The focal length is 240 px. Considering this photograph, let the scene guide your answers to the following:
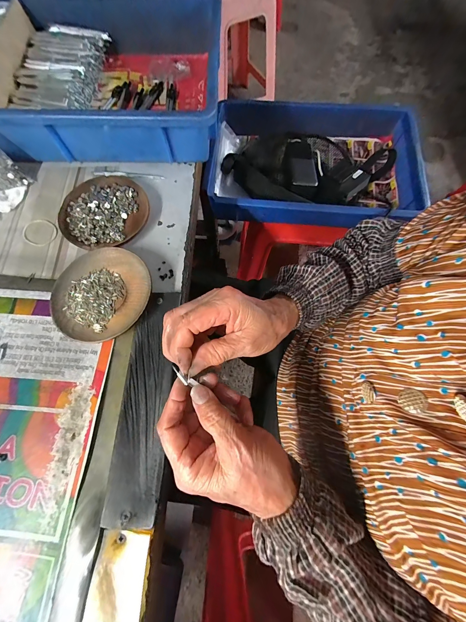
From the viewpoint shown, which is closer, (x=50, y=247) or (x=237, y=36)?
(x=50, y=247)

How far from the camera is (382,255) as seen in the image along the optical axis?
293 millimetres

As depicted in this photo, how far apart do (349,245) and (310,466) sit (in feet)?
0.947

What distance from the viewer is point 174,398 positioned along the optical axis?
7.76 inches

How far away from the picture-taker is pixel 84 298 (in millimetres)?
278

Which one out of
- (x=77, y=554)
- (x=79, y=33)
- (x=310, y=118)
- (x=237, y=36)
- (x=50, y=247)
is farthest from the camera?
(x=237, y=36)

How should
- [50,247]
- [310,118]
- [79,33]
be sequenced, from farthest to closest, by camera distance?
[310,118], [79,33], [50,247]

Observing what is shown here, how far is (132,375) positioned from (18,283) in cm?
19.7

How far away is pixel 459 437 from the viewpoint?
0.170 metres

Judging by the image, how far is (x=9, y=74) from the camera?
36.0 cm

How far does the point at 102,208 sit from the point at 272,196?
33.2cm

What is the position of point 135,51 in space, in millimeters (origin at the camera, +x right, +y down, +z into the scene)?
(-183, -486, 456)

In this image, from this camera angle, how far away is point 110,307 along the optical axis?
28.4 cm

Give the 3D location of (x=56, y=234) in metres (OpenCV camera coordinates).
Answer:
(-0.236, -0.102, 0.327)

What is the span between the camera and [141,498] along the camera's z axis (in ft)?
0.742

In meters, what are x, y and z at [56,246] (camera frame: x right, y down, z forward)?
(-0.232, -0.086, 0.322)

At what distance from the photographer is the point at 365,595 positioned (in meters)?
0.188

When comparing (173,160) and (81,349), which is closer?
(81,349)

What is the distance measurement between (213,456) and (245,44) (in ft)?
5.707

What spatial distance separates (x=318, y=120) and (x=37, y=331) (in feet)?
2.320

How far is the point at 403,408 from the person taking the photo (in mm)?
198

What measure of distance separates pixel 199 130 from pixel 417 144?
1.619ft

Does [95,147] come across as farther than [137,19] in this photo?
No
